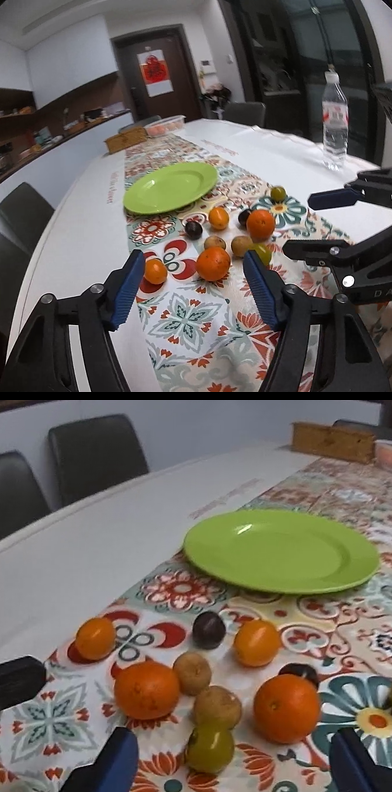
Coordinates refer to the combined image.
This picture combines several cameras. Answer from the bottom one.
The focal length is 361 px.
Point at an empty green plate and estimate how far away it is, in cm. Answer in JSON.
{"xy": [281, 550], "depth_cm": 41.2}
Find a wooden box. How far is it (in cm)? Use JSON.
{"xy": [331, 442], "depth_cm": 96.5}
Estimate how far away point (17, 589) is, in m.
0.352
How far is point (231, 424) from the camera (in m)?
1.931
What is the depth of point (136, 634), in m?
0.291
